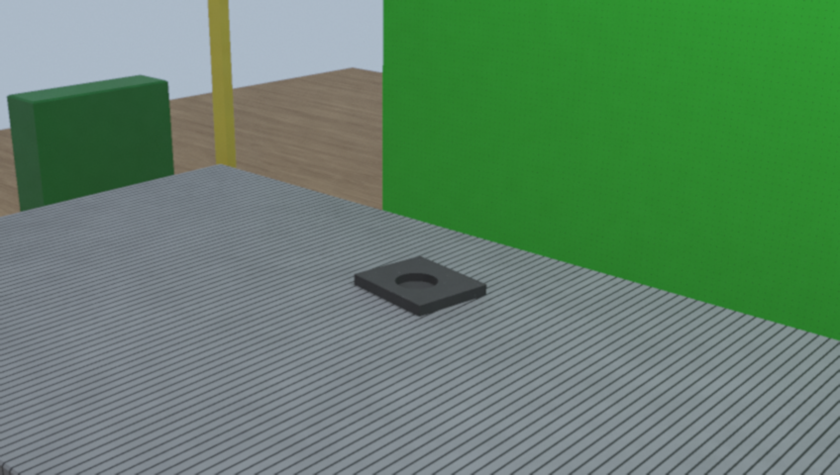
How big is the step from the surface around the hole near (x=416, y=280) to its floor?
0.9 centimetres

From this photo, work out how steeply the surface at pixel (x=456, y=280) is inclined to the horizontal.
0°

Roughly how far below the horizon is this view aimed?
19°

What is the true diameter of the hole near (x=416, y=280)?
4.3 centimetres

